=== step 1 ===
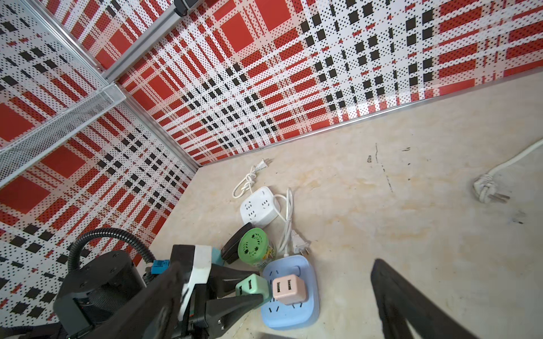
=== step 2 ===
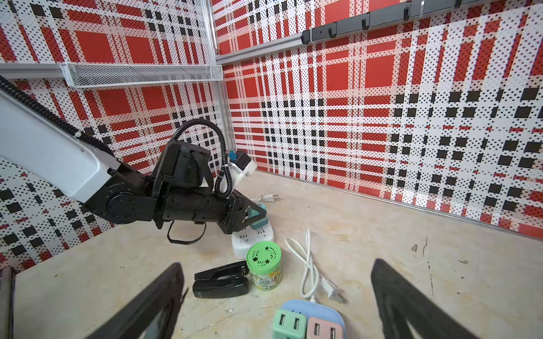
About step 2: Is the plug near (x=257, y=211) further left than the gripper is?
Yes.

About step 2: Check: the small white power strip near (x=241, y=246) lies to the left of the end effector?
Yes.

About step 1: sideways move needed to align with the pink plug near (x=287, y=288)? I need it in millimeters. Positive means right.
21

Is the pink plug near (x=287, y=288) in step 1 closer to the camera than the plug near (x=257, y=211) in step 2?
Yes.

